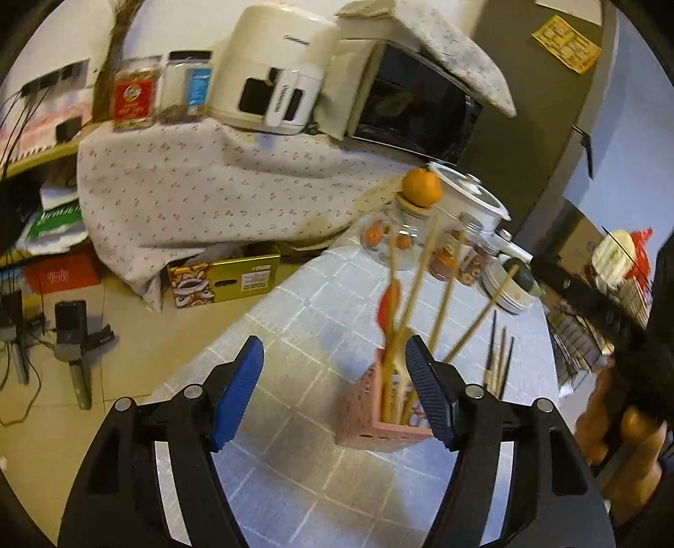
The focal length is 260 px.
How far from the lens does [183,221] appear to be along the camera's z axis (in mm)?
476

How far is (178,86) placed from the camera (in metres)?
0.326

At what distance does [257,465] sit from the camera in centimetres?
19.8

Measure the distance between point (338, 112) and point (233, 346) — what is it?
51.8 centimetres

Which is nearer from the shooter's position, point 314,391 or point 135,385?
point 314,391

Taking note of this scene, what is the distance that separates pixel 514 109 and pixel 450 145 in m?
0.284

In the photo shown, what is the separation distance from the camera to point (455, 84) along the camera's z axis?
491mm

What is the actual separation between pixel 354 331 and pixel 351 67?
54.4 centimetres

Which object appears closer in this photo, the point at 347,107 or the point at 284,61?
the point at 284,61

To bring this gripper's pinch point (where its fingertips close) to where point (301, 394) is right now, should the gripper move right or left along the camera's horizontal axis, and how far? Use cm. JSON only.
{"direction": "left", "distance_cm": 4.0}

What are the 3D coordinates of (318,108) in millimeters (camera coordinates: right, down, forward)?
(-46, -412, 543)

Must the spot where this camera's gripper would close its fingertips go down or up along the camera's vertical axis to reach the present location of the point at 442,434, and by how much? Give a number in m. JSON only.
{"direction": "down", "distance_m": 0.018}

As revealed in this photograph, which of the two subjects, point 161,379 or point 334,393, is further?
point 161,379

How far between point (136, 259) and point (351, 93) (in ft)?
1.944

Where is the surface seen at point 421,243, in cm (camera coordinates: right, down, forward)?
(20.6, -7.9, 61.1)

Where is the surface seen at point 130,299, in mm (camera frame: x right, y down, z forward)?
(-542, 62, 520)

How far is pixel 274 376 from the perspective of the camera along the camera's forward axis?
27.9 cm

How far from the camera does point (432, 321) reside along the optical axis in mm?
433

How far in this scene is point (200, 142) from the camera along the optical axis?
40.0cm

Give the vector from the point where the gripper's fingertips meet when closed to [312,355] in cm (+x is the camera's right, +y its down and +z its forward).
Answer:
(-3.0, 6.6, 18.5)

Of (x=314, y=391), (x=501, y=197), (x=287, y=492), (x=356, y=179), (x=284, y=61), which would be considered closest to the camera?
(x=287, y=492)

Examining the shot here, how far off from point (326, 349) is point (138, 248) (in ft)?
1.523

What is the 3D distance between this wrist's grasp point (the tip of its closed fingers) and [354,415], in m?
0.134

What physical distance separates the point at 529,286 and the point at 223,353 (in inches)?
25.00

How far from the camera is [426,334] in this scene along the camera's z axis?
0.405 metres

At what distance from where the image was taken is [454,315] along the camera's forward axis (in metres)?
0.462

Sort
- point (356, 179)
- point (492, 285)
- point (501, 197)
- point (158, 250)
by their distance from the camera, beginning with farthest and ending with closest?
point (501, 197)
point (356, 179)
point (492, 285)
point (158, 250)
